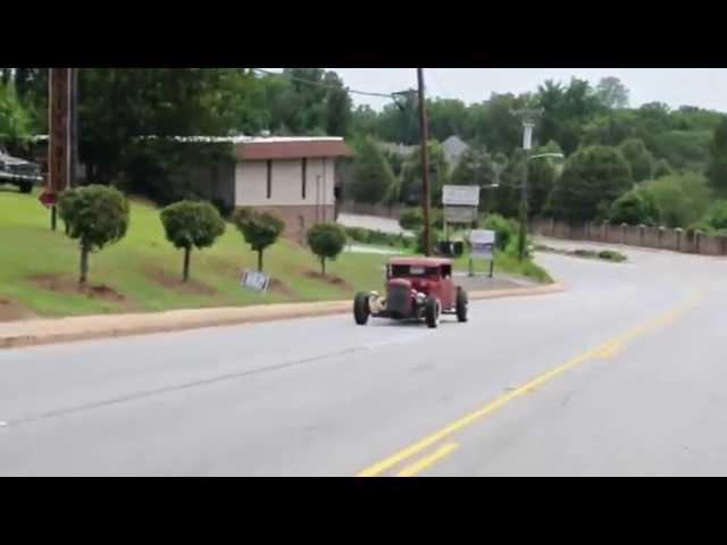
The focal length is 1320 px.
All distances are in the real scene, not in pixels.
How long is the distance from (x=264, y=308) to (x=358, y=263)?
22.2 m

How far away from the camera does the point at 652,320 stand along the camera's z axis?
39812 millimetres

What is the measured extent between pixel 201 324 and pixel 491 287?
1441 inches

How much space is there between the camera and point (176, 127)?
68062 mm

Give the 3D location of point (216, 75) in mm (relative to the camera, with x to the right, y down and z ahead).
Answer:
(-7493, -10039, 67250)

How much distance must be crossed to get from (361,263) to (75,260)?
2540cm

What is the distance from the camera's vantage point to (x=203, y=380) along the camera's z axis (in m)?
18.1

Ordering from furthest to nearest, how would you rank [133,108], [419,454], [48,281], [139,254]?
[133,108] → [139,254] → [48,281] → [419,454]

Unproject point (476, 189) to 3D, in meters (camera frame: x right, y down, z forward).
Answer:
(6.65, -4.91, 77.69)

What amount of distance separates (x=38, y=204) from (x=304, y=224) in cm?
2534

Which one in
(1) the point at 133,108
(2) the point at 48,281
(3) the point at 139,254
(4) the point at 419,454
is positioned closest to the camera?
(4) the point at 419,454

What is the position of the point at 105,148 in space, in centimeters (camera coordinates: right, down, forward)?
(-1335, -642, 6819)

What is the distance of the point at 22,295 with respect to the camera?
91.7 feet

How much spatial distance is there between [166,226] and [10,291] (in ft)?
23.7

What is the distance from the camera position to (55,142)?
37062mm

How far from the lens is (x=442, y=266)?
3516 centimetres

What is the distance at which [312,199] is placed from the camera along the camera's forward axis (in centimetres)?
7181

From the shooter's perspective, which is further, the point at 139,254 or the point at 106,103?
the point at 106,103

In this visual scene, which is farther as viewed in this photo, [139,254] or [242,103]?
[242,103]

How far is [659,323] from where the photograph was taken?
126 feet

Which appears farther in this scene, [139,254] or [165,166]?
[165,166]

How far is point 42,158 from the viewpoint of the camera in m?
69.7

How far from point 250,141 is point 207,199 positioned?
13.3 feet
